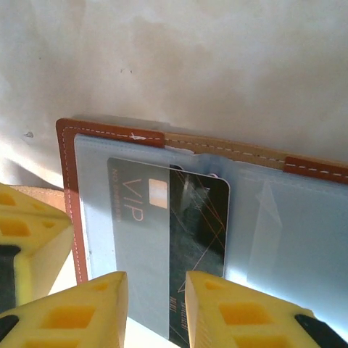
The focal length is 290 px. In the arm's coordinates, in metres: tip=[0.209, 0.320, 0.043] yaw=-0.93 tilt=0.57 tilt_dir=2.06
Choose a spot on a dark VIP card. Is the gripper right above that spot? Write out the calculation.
Dark VIP card: pixel (166, 232)
Where the gripper would land: (188, 248)
Gap right in the image ≈ -0.009 m
Gap up in the image ≈ 0.004 m
Image right, in the arm's axes = (cos(yaw), sin(yaw)) = (cos(-0.93), sin(-0.93)) = (0.598, -0.802)
Image up, in the arm's axes = (-sin(yaw), cos(yaw)) = (0.802, 0.598)
Move = gap right × image right + gap up × image up = -0.009 × (0.598, -0.802) + 0.004 × (0.802, 0.598) = (-0.002, 0.010) m
Target = tip + move = (0.209, 0.320) + (-0.002, 0.010) = (0.207, 0.330) m
Distance to move = √((-0.002)² + 0.010²) = 0.010 m
Lined up (within 0.02 m)? 0.010 < 0.02, so yes
